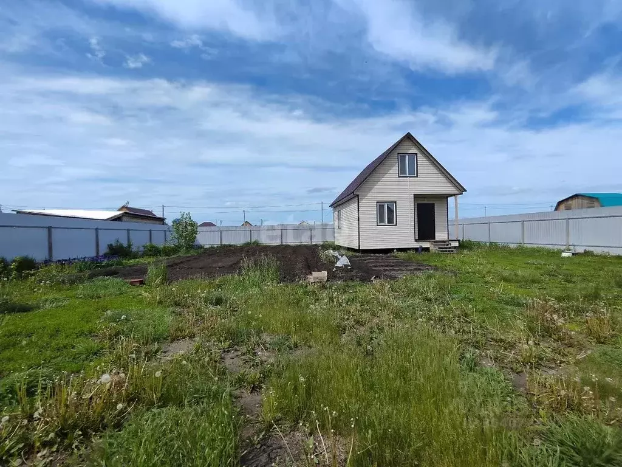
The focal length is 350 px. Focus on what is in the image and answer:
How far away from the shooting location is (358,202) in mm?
18984

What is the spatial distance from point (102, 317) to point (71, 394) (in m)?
3.52

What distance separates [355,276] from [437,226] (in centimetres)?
1157

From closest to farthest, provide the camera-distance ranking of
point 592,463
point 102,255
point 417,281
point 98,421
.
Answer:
point 592,463
point 98,421
point 417,281
point 102,255

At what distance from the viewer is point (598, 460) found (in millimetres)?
2070

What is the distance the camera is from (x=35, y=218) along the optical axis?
15.1m

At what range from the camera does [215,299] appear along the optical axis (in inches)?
276

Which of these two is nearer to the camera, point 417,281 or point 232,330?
point 232,330

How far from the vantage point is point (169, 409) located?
2.77m

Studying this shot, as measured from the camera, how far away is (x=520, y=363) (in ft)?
12.8

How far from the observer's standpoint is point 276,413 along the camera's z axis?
2.82 m

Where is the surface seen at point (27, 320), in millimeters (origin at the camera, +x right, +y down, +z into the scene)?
(-4581, 1399, 5625)

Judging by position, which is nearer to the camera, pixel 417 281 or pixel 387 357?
pixel 387 357

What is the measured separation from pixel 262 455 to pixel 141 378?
1.37 meters

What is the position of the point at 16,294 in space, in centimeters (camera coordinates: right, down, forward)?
(-676, 139, 799)

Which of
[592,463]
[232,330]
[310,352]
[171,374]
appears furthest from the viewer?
[232,330]

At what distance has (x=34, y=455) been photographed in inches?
94.7

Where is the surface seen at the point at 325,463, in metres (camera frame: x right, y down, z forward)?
(0.09, 1.50, 2.28)

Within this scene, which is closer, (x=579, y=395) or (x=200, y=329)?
(x=579, y=395)

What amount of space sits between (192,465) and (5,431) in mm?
1467

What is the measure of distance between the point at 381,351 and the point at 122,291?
7.00 metres

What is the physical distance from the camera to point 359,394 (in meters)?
2.95

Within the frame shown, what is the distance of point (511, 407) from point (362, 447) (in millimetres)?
1425
